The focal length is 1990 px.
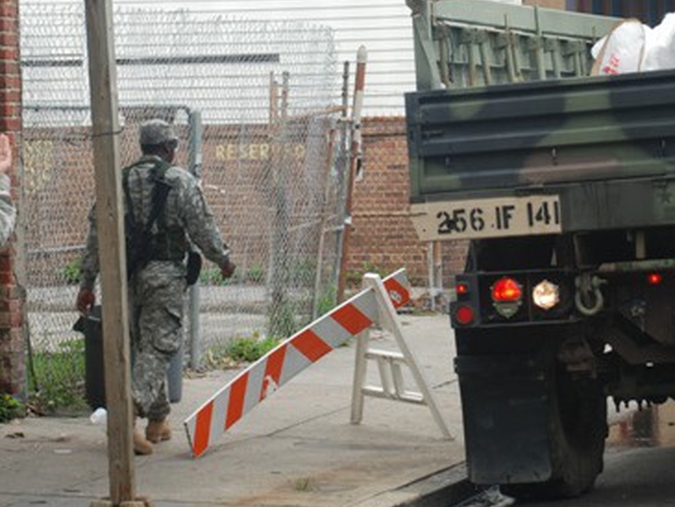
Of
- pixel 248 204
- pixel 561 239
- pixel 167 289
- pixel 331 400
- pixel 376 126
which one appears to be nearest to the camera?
pixel 561 239

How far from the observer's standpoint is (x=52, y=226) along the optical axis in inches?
557

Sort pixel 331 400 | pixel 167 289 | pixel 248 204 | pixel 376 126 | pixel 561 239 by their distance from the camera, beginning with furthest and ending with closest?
pixel 376 126 > pixel 248 204 > pixel 331 400 > pixel 167 289 > pixel 561 239

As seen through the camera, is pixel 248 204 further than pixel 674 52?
Yes

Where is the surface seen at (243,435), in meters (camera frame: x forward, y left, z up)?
(11.50, 0.54, -1.05)

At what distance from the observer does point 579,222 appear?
854cm

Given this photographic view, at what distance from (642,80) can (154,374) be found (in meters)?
3.63

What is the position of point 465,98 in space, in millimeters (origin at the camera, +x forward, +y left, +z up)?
(8801, -566, 685)

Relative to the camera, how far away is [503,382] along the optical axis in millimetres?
9201

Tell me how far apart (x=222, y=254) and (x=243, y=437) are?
1190mm

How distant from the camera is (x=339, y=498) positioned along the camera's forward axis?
9336 mm

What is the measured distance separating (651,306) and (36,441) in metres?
4.07

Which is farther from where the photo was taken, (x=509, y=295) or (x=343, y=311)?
(x=343, y=311)

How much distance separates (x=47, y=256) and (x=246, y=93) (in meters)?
5.75

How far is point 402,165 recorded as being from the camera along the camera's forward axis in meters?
20.6

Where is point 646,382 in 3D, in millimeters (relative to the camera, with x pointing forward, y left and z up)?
(9201, -1429, -595)

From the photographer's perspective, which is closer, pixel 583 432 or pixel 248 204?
pixel 583 432

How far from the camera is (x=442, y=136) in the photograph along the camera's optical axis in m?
8.84

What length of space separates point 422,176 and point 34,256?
5.40 m

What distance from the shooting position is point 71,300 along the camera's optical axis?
1417 cm

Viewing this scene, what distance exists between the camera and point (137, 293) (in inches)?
431

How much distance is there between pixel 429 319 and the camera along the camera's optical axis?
60.3 feet

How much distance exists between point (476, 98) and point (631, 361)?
1.41 m
